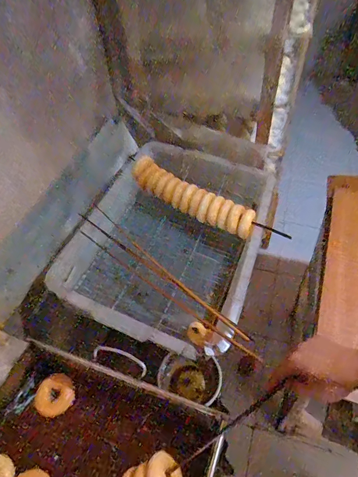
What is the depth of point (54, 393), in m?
0.751
